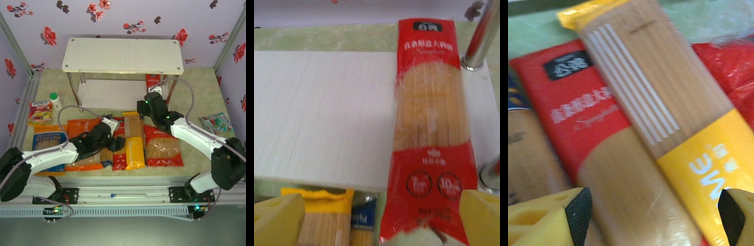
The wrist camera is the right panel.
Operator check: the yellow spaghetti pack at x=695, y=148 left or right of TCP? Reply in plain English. The yellow spaghetti pack at x=695, y=148? right.
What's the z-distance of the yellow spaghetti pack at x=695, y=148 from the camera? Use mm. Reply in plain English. Roughly 153 millimetres.
